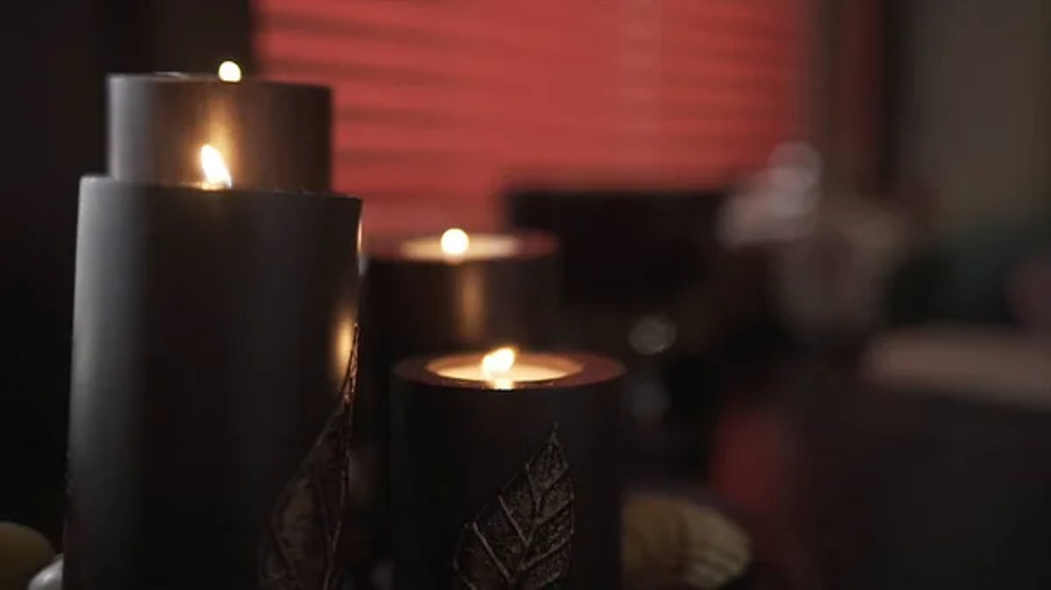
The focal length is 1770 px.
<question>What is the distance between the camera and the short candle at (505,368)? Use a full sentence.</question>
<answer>Seen from the camera, the short candle at (505,368) lies at a depth of 55.6 cm.</answer>
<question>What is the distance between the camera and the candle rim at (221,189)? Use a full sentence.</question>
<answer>Seen from the camera, the candle rim at (221,189) lies at a depth of 48.1 cm.</answer>
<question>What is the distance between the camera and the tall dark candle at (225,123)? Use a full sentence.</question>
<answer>Seen from the camera, the tall dark candle at (225,123) lies at a depth of 54.5 cm.</answer>
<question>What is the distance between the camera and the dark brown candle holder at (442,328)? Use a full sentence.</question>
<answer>Seen from the camera, the dark brown candle holder at (442,328) lies at a depth of 58.8 cm.</answer>
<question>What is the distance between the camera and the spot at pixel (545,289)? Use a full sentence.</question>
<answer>Seen from the camera, the spot at pixel (545,289) lies at a depth of 61.8 cm.</answer>
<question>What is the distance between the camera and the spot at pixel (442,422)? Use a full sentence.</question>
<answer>Seen from the camera, the spot at pixel (442,422) lies at a depth of 51.4 cm.</answer>
